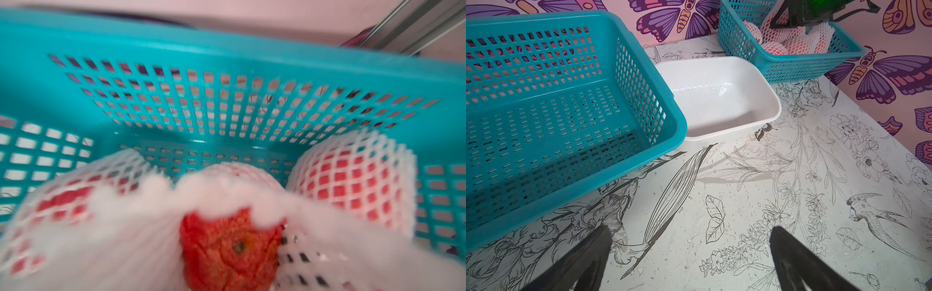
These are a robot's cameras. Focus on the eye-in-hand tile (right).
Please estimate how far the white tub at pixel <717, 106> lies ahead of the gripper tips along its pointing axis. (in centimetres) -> 29.8 centimetres.
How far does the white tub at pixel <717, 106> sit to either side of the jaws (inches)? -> 2.3 inches to the right.
